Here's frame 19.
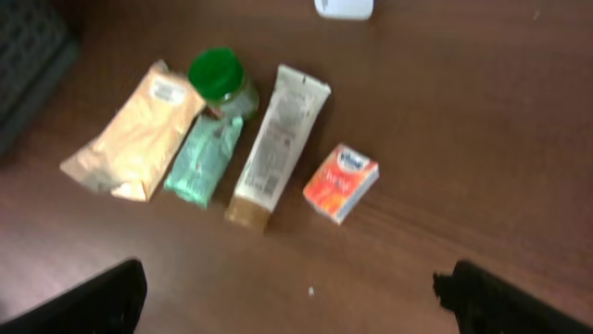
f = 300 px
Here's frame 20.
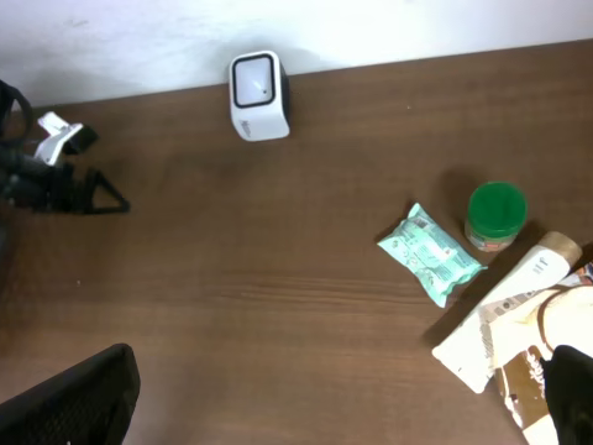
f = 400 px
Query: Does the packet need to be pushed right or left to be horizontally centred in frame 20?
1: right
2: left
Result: 2: left
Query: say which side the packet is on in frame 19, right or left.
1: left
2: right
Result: 1: left
